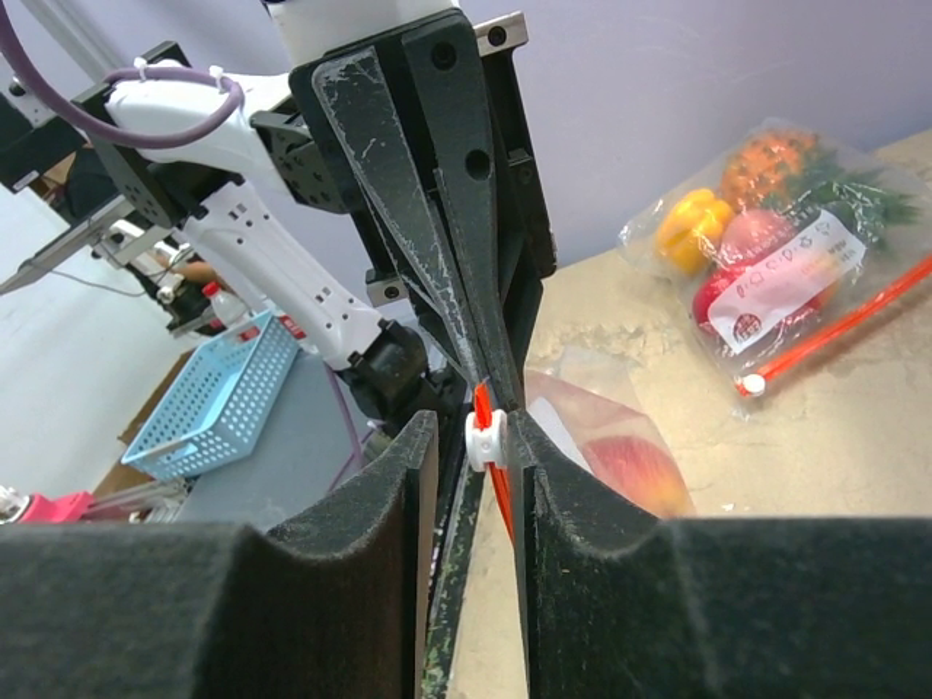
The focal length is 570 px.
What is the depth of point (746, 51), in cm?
60.9
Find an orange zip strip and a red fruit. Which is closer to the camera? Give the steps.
Orange zip strip: at (830, 334), depth ≈ 45.9 cm
Red fruit: at (755, 232), depth ≈ 51.6 cm
Comparison: 45.9 < 51.6
Closer to the camera: orange zip strip
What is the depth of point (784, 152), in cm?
53.8
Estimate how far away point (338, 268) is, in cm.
89.7
